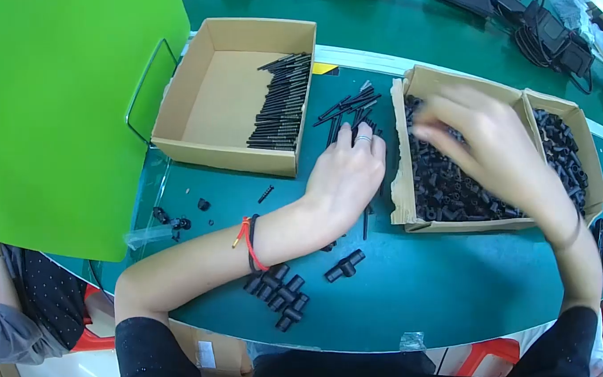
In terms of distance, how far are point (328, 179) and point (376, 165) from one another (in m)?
0.05

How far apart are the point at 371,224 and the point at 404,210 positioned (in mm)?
58

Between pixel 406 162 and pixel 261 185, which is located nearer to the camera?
pixel 406 162

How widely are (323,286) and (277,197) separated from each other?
12.0 cm

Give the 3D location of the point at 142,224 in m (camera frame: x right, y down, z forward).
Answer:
(-0.213, 0.052, 0.320)

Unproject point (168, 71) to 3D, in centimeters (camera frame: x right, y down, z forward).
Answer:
(-21.2, -17.6, 36.1)

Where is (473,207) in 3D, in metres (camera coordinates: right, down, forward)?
(0.219, 0.030, 0.299)

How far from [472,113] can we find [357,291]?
230 mm

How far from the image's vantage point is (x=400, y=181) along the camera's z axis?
28.1cm

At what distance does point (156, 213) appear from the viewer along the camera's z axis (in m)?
0.32

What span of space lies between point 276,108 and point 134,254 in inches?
11.08

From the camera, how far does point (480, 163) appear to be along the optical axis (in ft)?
0.61

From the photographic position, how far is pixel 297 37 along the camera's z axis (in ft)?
1.27

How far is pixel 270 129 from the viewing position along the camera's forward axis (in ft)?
1.15

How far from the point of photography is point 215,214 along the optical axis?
1.070 feet

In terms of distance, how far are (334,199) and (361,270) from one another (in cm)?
11.2

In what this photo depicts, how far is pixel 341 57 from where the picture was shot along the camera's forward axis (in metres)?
0.39

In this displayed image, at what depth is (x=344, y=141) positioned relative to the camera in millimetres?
293

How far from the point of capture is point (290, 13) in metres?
0.58
